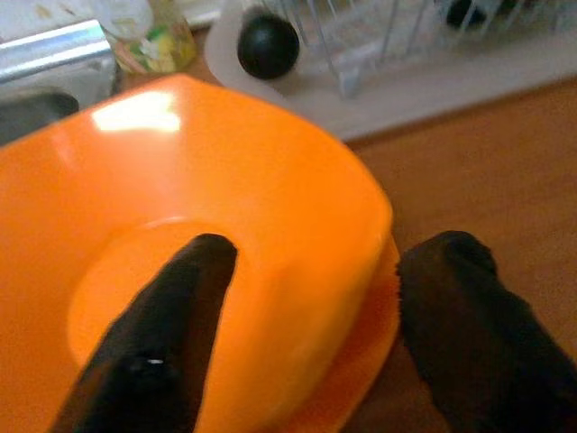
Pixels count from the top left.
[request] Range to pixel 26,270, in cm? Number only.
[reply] 18
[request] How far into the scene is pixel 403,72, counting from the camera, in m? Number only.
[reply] 0.28
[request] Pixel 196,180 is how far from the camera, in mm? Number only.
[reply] 203
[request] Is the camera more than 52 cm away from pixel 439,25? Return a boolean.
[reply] False
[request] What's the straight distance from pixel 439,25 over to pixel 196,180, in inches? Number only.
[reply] 9
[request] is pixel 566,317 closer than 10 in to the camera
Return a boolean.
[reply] True
